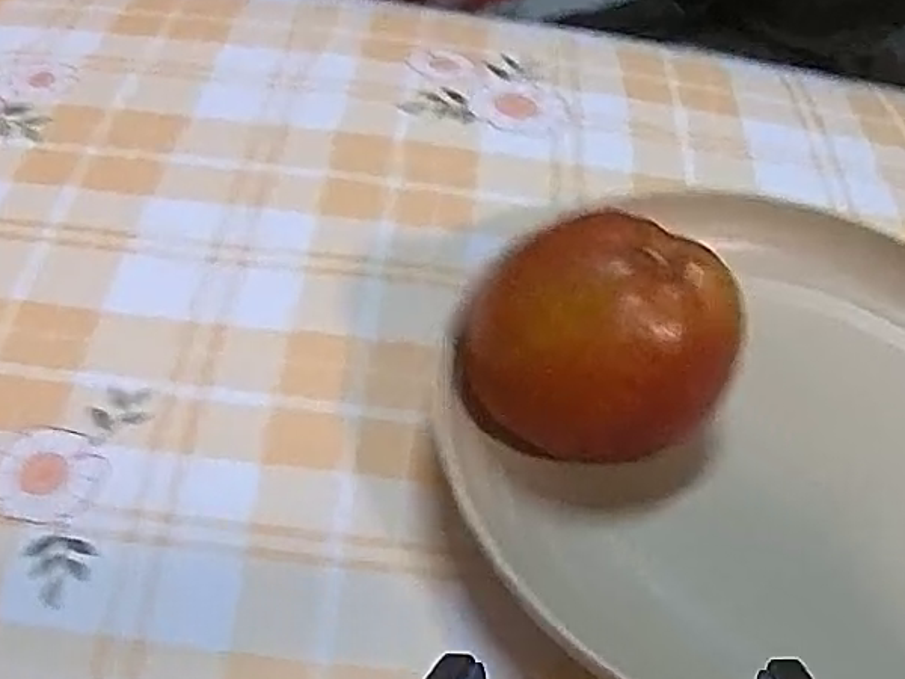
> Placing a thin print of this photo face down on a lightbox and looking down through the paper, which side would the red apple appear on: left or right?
Left.
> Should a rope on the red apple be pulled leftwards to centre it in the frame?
Yes.
